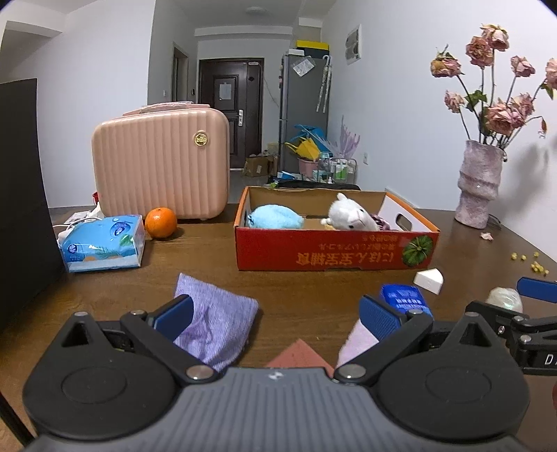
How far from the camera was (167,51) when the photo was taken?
2.421m

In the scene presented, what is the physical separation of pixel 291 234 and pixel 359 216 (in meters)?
0.095

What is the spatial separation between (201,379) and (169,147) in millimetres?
488

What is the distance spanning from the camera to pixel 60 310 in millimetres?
252

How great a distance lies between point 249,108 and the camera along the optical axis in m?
4.286

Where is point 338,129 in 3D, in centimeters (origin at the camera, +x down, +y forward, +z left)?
(-105.4, 247.6, -62.3)

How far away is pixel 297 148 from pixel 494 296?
8.712 ft

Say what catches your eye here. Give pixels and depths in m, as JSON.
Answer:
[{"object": "purple cloth", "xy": [216, 324], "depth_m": 0.231}]

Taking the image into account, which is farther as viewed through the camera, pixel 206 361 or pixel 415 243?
pixel 415 243

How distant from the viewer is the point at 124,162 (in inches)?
17.83

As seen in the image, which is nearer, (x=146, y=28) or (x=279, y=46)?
(x=146, y=28)

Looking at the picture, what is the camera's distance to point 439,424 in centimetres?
3.4

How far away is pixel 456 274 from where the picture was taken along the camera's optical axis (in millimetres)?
375

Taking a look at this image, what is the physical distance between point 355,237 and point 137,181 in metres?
0.429

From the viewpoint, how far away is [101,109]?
2.089 m

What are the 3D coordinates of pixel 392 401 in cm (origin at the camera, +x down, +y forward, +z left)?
(3.8, 4.5, -2.6)

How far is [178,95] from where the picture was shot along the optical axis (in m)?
3.382

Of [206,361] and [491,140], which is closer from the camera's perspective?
[206,361]
